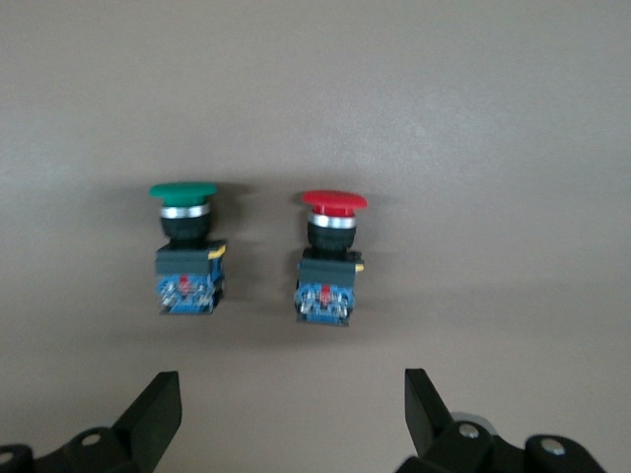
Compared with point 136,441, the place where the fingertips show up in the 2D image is higher.
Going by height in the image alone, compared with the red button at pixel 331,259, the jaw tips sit lower.
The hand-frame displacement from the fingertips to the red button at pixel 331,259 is 2 cm right, 4 cm up and 7 cm forward.
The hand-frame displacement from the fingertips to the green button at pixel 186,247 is 7 cm left, 5 cm up and 7 cm forward.
